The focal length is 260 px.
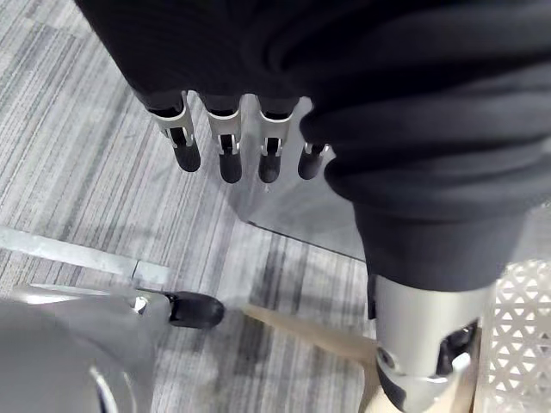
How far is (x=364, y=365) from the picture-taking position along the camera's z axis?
26.0 cm

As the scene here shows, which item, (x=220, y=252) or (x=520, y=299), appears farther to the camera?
(x=220, y=252)

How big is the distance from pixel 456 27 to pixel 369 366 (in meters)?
0.276

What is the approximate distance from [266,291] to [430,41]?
0.570m

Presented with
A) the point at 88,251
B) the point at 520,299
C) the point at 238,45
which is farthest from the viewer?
the point at 88,251

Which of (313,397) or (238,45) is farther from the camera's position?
(313,397)

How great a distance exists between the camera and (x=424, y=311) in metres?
0.074

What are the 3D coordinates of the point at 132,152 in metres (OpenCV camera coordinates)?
(-0.309, -0.128, 0.540)

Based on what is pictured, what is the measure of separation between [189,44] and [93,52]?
2.281 feet

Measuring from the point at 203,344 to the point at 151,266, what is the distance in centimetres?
18.4

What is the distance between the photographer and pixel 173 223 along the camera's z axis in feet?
1.765

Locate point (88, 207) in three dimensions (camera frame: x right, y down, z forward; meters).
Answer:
(-0.369, -0.014, 0.498)

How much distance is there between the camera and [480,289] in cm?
6.9

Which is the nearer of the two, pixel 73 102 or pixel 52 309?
pixel 52 309

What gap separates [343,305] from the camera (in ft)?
2.072

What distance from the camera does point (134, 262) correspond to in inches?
19.78

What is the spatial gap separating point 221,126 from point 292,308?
20.44 inches

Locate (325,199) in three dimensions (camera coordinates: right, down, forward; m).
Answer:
(0.074, -0.027, 0.448)

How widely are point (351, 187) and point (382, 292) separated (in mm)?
37

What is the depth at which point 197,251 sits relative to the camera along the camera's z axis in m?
0.543

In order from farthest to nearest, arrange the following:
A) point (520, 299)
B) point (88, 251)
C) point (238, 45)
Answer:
point (88, 251)
point (520, 299)
point (238, 45)

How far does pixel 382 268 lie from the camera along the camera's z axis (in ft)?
0.252

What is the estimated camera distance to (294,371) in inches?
22.16
